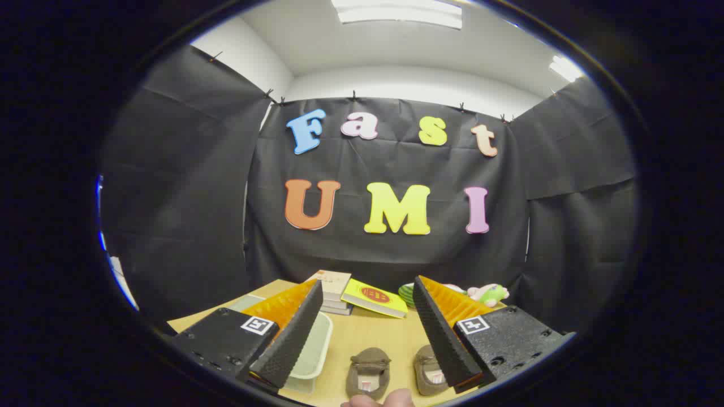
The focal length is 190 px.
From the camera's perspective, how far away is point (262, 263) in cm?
97.6

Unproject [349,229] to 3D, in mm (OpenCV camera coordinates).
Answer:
(-102, 116, 978)

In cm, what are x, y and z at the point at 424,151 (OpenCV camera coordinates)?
(32.8, -40.4, 101.2)

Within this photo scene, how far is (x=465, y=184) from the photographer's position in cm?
97.4

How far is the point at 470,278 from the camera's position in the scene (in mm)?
904

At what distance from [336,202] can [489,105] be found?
1.647 m

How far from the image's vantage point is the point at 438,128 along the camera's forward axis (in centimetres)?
102.1

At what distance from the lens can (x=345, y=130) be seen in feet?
3.499

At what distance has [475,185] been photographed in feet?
3.152

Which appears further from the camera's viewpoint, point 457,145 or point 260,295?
point 457,145

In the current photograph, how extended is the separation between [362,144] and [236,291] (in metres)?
1.314

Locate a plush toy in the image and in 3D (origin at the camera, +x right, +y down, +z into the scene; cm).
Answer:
(489, 293), at (48.7, 38.5, 56.0)

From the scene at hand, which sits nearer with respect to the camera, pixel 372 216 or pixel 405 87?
pixel 372 216

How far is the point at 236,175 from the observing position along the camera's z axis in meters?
0.928

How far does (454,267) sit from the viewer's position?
0.921 m

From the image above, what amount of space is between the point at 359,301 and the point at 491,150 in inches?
48.67

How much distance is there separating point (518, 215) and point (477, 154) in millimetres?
525

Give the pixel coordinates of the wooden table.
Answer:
(391, 333)

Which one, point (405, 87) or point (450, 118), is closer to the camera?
point (450, 118)
